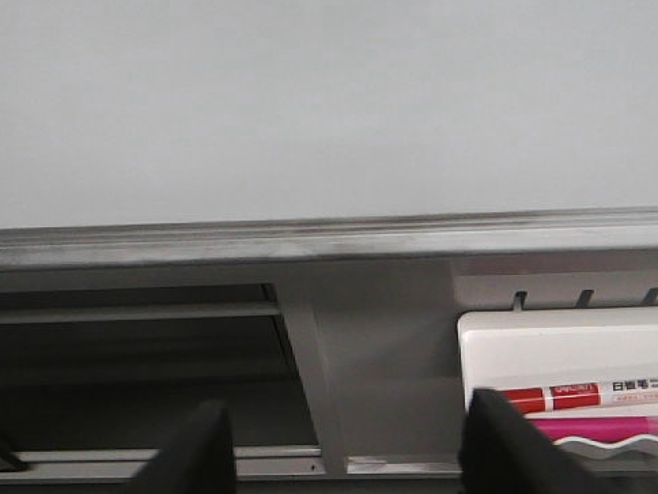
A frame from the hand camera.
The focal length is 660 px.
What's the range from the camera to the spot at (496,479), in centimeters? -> Close to 9.4 cm.
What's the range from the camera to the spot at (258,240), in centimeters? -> Close to 30.4 cm.
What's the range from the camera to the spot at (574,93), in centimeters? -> Close to 27.1 cm.
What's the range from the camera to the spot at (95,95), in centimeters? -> Close to 28.6 cm.
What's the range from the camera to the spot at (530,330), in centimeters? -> Close to 41.1 cm.
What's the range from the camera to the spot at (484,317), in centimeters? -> Close to 41.5 cm.
